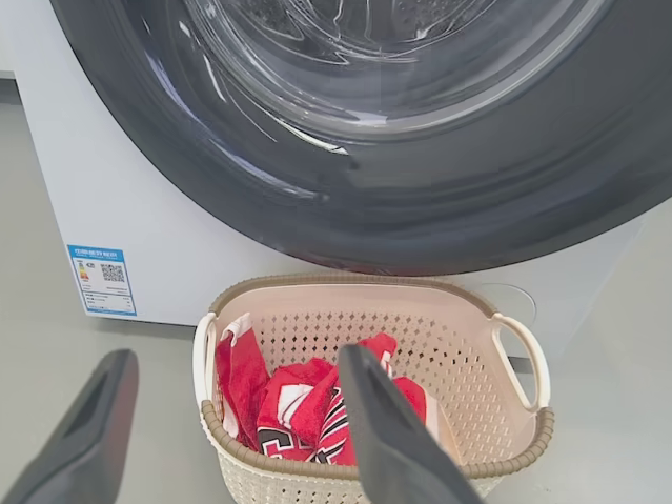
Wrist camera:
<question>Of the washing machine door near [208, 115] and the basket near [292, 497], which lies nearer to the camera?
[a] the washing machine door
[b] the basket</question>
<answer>b</answer>
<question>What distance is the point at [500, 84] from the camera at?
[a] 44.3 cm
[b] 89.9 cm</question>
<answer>a</answer>
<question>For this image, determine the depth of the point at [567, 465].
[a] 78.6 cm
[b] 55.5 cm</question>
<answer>b</answer>
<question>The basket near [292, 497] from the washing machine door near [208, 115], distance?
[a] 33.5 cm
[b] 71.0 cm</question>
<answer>a</answer>
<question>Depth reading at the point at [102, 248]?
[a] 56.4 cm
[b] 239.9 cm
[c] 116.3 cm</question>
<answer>a</answer>
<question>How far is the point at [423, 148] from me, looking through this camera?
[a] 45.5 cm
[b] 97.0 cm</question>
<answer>a</answer>
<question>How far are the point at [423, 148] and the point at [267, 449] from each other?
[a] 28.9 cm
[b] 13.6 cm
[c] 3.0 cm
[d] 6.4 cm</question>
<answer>a</answer>
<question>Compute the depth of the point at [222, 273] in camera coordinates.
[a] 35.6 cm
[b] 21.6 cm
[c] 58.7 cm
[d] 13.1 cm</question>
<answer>c</answer>
